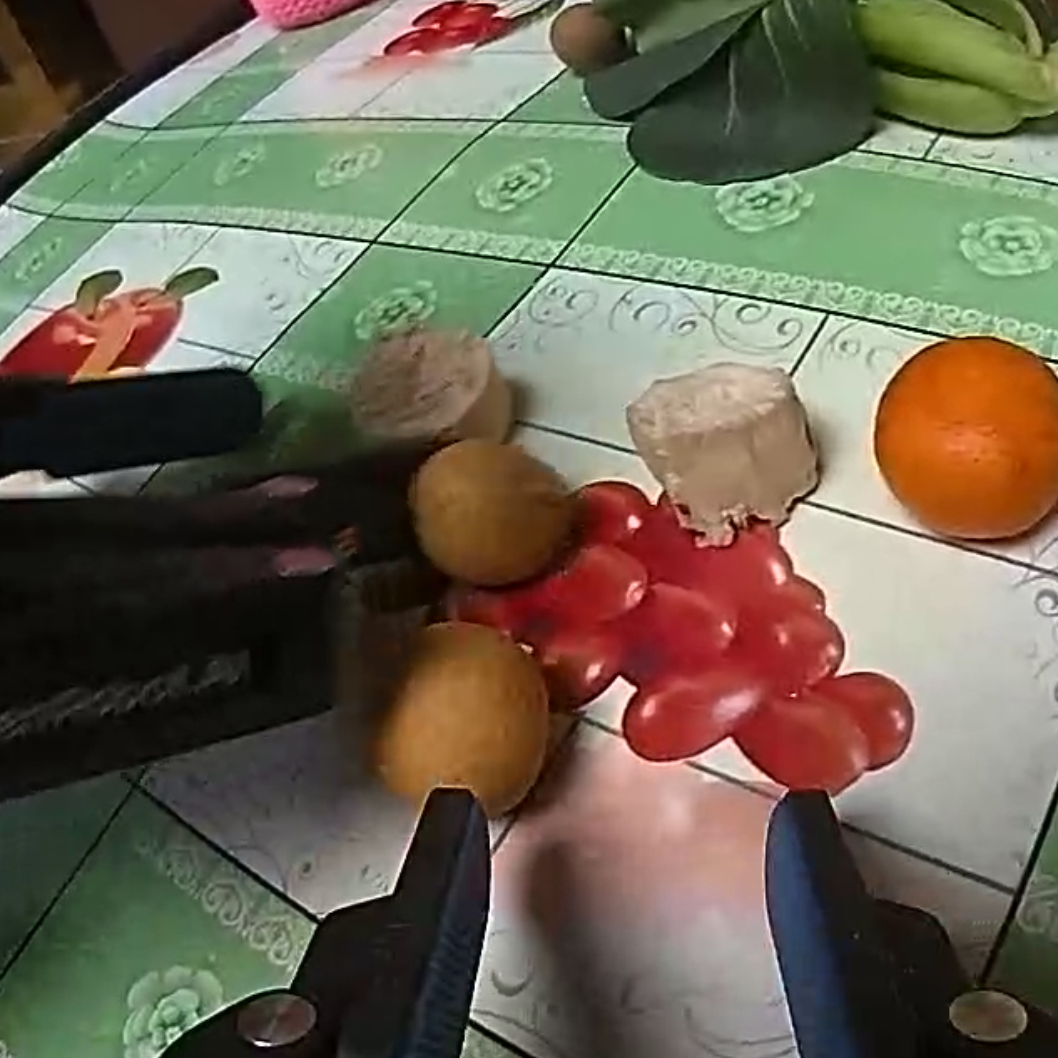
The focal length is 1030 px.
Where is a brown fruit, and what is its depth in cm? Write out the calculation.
Location: (495, 517)
Endpoints: (432, 456), (544, 568)
Apparent size = sqrt((544 - 432)^2 + (568 - 456)^2) = 158 px
Physical size: about 2.5 cm
Distance from the camera = focal length * physical size / apparent size = 1030 * 2.5 / 158 = 16.3 cm
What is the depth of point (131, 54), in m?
1.43
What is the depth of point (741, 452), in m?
0.15
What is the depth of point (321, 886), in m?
0.14
